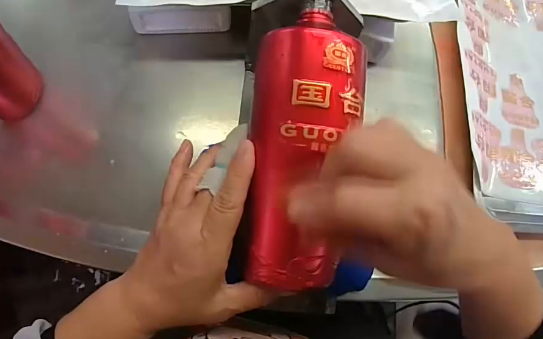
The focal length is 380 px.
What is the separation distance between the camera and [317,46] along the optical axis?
0.24 meters

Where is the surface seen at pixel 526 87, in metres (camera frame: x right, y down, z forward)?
(0.354, -0.099, 0.422)

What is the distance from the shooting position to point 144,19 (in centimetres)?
35.6

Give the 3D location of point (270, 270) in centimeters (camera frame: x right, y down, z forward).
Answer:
(0.0, 7.0, 25.2)

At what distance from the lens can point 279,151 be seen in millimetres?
249

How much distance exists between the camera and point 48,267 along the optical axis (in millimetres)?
610

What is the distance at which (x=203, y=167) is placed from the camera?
10.87 inches

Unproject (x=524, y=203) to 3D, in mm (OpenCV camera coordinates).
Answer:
(302, 50, 374)

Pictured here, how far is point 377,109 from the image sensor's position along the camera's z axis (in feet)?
1.28

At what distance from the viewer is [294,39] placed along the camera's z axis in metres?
0.26

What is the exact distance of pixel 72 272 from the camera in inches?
25.45

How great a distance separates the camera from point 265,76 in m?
0.26
